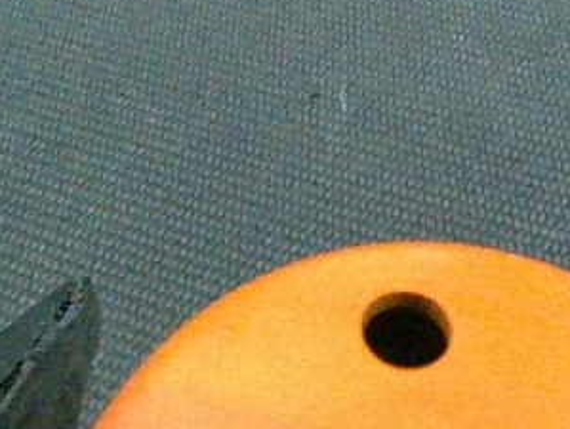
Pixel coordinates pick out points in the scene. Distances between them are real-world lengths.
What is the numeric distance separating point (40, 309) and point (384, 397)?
49 mm

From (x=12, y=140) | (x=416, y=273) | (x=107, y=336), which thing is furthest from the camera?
(x=12, y=140)

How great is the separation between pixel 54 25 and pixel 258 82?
0.05 meters

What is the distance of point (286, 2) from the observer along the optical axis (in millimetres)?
175

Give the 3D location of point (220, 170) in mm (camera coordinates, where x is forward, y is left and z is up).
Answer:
(155, 13, 9)

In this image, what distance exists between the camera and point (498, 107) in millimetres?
158

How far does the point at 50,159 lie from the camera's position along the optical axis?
0.519 ft

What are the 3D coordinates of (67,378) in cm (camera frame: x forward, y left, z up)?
(9.9, 2.7, -2.1)

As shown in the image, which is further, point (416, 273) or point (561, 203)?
point (561, 203)

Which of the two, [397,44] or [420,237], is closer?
[420,237]

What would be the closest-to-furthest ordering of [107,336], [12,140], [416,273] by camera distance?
1. [416,273]
2. [107,336]
3. [12,140]

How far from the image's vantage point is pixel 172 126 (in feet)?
0.53

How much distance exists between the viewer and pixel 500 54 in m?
0.17

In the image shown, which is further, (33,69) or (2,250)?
(33,69)

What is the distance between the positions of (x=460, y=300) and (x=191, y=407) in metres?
0.03

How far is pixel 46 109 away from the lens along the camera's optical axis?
0.540 ft

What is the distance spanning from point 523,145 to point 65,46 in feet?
0.34

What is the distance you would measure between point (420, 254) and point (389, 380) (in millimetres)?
13

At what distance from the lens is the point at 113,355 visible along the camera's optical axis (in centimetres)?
13.8

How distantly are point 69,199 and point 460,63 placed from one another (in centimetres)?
8.7

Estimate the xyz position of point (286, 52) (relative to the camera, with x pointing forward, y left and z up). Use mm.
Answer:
(168, 0, 36)

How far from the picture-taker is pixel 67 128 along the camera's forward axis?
0.16 metres

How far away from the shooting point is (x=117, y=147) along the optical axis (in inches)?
6.24
